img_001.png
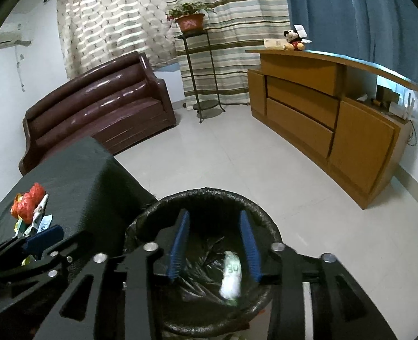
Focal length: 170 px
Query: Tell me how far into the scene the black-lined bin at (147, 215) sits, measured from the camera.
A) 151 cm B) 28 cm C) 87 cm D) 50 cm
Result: B
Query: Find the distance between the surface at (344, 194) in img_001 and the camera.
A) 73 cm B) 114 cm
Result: A
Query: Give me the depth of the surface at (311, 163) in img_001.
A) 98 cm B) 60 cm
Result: A
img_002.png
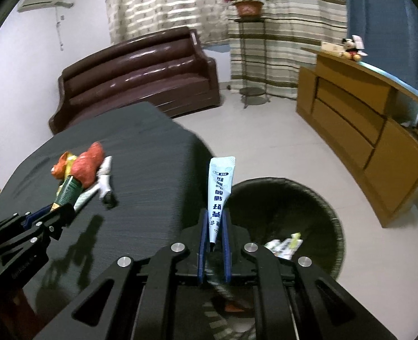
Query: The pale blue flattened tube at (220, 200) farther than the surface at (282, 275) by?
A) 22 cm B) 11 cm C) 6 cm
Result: C
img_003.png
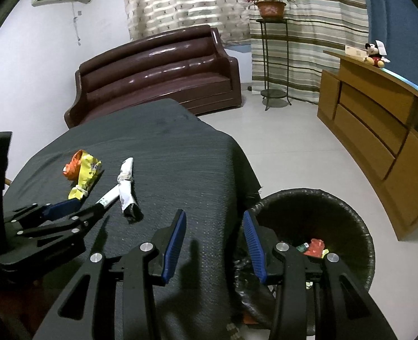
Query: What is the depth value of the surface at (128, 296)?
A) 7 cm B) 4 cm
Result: B
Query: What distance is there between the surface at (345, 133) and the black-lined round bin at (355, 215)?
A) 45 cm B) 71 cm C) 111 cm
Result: C
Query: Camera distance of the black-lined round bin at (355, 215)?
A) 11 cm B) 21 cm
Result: B
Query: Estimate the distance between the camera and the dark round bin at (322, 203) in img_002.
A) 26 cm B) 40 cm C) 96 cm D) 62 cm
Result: A
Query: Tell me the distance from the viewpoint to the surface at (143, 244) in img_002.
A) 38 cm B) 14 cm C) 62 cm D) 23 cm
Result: B
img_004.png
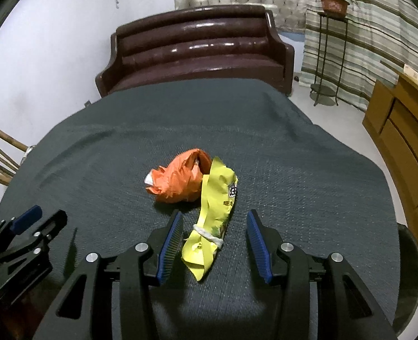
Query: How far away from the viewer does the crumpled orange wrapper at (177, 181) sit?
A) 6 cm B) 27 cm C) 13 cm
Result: C
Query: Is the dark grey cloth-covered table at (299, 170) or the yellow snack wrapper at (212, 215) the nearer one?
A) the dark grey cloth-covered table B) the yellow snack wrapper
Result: B
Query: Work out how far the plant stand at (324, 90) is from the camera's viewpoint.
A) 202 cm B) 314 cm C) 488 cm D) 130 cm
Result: D
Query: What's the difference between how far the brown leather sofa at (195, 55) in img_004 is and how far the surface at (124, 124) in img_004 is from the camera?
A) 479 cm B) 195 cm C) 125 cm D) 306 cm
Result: C
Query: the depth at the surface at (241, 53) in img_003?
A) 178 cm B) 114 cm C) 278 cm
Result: A
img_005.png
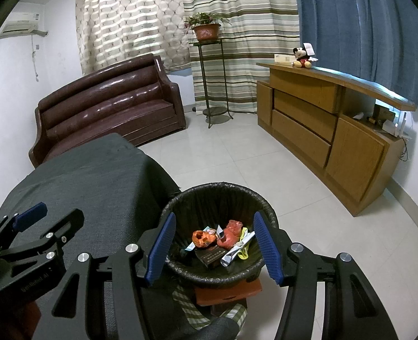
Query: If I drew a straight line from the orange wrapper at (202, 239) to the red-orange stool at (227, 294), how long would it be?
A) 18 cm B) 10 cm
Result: A
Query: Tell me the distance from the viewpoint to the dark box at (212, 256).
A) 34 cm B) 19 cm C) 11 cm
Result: A
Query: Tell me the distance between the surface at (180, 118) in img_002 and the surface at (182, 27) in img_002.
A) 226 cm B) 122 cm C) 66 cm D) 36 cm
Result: B
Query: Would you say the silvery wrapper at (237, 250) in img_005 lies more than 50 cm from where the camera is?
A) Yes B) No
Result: B
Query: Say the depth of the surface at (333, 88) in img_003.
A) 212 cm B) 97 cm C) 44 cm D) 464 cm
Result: B
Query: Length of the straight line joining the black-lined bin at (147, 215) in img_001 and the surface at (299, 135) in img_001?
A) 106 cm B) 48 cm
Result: A
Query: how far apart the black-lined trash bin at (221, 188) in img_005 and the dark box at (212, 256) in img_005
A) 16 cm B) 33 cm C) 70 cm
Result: A
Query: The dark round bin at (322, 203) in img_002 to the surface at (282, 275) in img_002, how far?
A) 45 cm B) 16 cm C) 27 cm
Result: C
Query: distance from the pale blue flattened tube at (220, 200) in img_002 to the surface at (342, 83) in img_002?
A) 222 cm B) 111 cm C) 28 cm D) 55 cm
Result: B
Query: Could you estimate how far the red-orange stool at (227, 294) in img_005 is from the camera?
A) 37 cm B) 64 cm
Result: A
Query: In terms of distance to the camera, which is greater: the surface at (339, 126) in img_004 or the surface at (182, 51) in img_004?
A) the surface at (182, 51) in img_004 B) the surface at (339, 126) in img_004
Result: A
